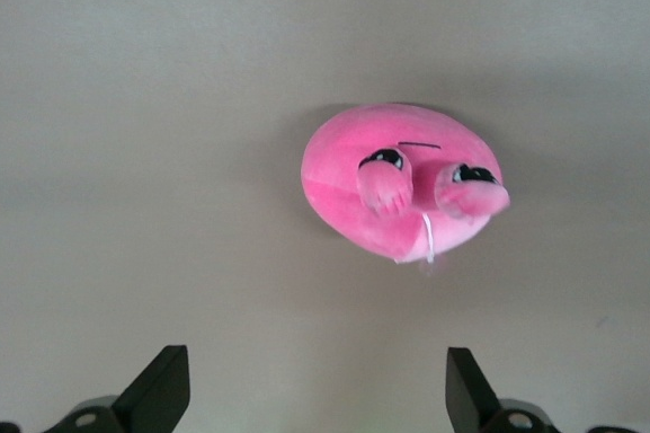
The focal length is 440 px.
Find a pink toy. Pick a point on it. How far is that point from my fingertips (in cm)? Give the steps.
Where the fingertips would meet: at (317, 373), depth ≈ 16.4 cm
Pink toy: at (398, 175), depth ≈ 30.3 cm
Ahead = object depth - fingertip depth = 30.3 - 16.4 = 13.9 cm
Right of the fingertips ≈ 4.7 cm
Down from the fingertips ≈ -8.5 cm
Straight-line distance = sqrt(ahead^2 + right^2 + down^2) = sqrt(13.9^2 + 4.7^2 + (-8.5)^2) = 17.0 cm
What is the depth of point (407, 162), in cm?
32.8
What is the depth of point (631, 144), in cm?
49.5
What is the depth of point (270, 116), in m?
0.478
